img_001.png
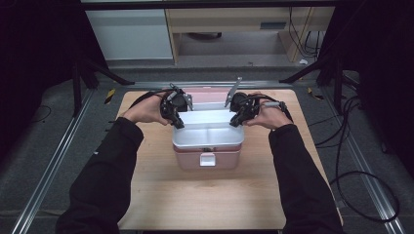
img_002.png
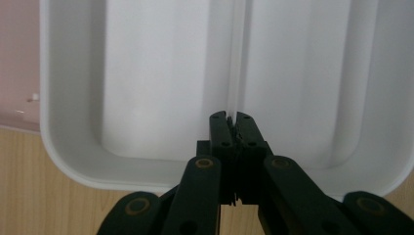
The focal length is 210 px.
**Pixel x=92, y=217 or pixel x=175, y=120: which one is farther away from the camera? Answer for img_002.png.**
pixel x=92, y=217

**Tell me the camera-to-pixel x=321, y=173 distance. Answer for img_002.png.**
18.4 cm

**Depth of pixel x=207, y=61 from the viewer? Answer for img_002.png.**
18.5 cm

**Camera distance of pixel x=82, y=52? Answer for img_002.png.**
17.1 cm

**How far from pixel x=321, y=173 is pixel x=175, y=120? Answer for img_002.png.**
13.6 cm

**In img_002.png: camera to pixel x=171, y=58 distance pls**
18.7 cm

